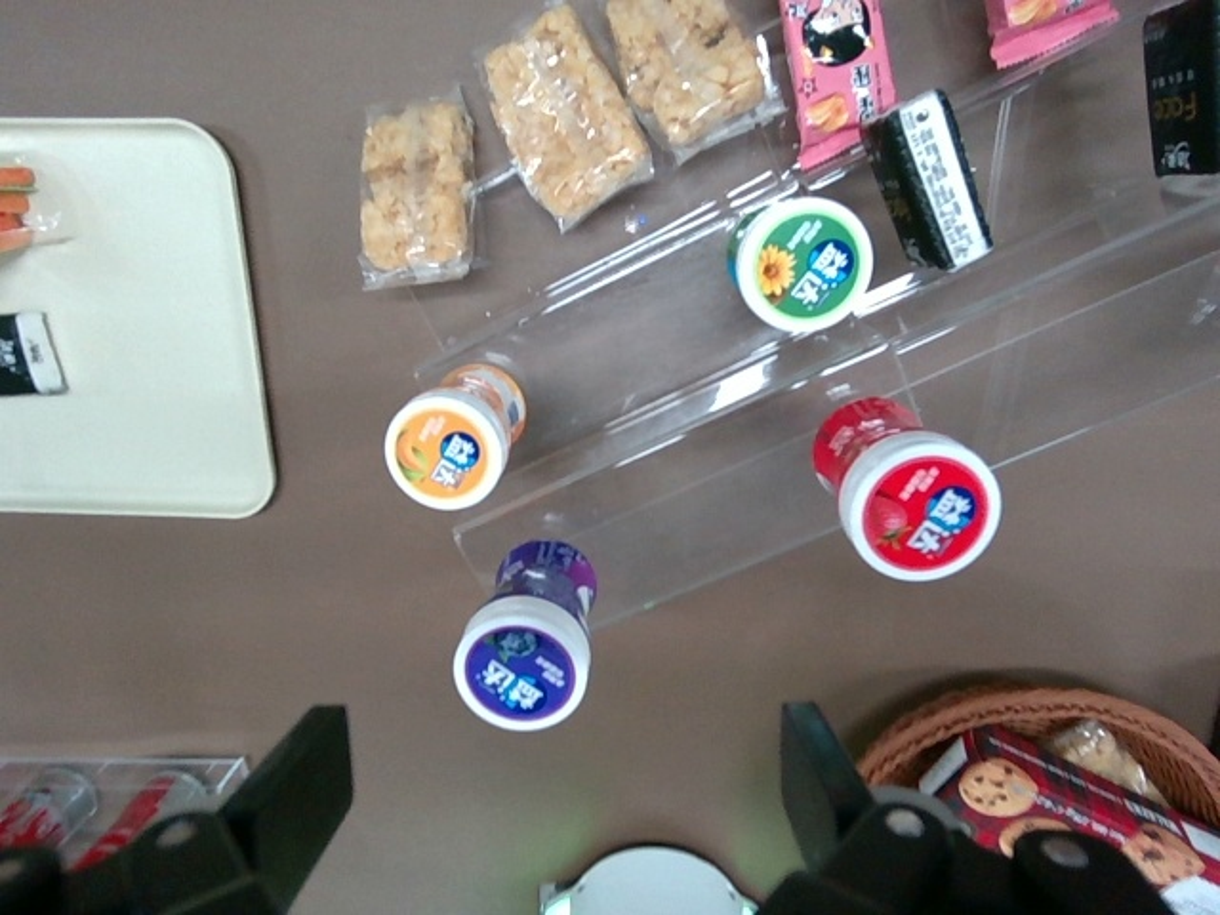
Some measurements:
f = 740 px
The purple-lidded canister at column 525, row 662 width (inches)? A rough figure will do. Roughly 2 in.
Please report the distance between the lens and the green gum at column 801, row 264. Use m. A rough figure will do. Roughly 0.30 m.
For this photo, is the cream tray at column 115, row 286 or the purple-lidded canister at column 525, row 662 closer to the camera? The purple-lidded canister.
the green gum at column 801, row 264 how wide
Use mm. Roughly 56 mm.
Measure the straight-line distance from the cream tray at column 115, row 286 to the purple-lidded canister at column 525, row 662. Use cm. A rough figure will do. Roughly 41 cm.
